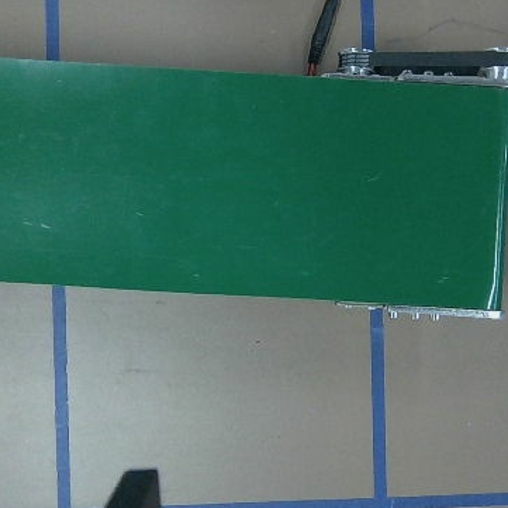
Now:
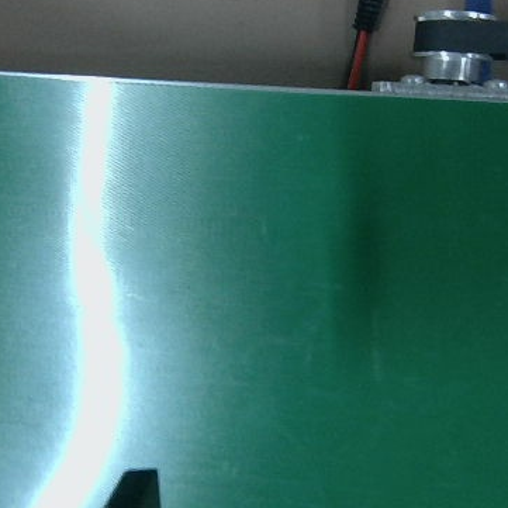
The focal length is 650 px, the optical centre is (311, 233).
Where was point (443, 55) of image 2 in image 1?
[352, 67]
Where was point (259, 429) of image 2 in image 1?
[271, 236]
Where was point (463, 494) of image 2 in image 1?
[369, 263]
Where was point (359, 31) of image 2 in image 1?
[311, 63]
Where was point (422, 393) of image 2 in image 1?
[348, 214]
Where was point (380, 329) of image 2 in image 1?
[328, 184]
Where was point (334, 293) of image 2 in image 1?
[306, 167]
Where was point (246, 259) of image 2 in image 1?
[266, 152]
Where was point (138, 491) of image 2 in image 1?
on the gripper
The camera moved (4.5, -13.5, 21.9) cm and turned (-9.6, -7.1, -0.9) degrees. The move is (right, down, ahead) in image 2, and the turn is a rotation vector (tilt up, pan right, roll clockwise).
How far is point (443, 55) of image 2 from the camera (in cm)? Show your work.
Match in image 1: (352, 67)
Lens distortion: small
Without the rotation = (352, 67) rotated by (9.6, 7.1, 0.9) degrees = (443, -58)
Parallax in y = -58 - 55 = -113 px
Pixels from centre = -58 - 233 = -291 px
Depth = (focal length * move down - pixels from centre * move ahead) / parallax = (650 * (-13.5) - (-291) * 21.9) / (-113) = (-8775 - (-6372.9)) / (-113) = -2402.1 / (-113) = 21.3 cm
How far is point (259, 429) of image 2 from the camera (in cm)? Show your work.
Match in image 1: (271, 236)
Lens distortion: small
Without the rotation = (271, 236) rotated by (9.6, 7.1, 0.9) degrees = (353, 126)
Parallax in y = 126 - 429 = -303 px
Pixels from centre = 126 - 233 = -107 px
Depth = (focal length * move down - pixels from centre * move ahead) / parallax = (650 * (-13.5) - (-107) * 21.9) / (-303) = (-8775 - (-2343.3)) / (-303) = -6431.7 / (-303) = 21.2 cm
